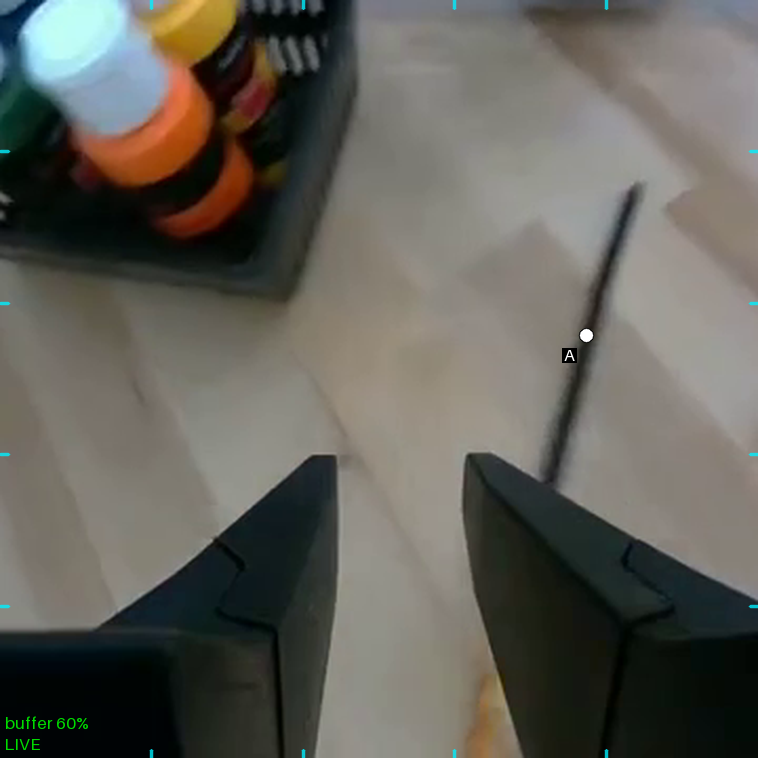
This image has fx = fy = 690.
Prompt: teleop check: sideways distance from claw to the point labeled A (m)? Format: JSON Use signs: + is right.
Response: {"right_m": 0.058}

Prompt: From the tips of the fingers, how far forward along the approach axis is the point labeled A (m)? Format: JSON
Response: {"estimate_m": 0.098}

